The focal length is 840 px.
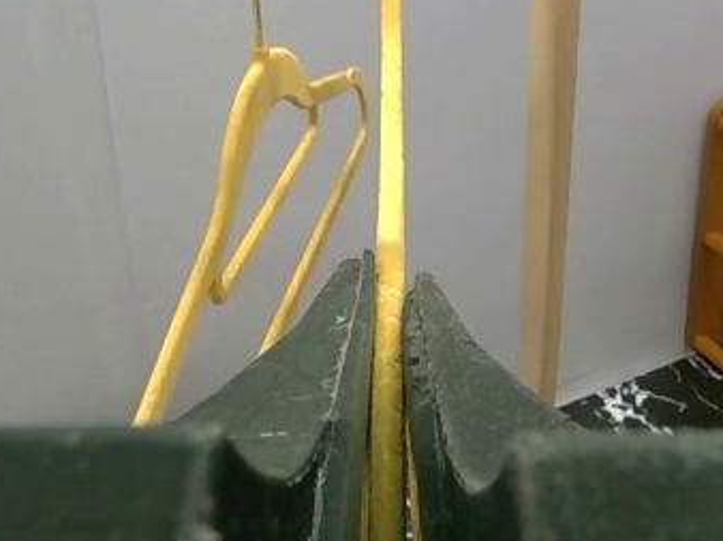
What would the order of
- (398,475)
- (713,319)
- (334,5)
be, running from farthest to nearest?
1. (713,319)
2. (334,5)
3. (398,475)

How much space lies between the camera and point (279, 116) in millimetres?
651

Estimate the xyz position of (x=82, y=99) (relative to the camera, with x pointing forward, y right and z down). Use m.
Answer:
(0.591, -0.197, -0.121)

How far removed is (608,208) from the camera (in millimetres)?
828

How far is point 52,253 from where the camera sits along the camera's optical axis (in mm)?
636

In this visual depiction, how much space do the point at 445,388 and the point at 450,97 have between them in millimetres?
631

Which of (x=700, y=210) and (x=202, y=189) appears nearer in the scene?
(x=202, y=189)

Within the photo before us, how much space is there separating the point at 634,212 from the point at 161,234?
47.2cm

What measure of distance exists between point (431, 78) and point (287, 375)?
615 mm

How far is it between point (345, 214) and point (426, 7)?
186mm

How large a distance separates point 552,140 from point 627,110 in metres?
0.414

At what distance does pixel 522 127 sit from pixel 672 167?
0.199 meters

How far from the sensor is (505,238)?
789mm

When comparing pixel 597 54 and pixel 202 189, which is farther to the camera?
pixel 597 54

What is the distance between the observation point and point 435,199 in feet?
2.431

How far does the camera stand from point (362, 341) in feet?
0.359

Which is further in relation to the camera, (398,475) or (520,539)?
(398,475)

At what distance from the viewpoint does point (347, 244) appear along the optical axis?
73.1cm

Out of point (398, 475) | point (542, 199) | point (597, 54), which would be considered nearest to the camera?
point (398, 475)

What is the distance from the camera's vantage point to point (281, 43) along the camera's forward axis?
0.624 metres

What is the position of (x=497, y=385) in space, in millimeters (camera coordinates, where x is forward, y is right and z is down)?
(93, 15, 13)

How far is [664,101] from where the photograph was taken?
790 millimetres

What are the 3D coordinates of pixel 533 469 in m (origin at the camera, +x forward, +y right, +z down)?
(0.034, 0.007, 0.008)
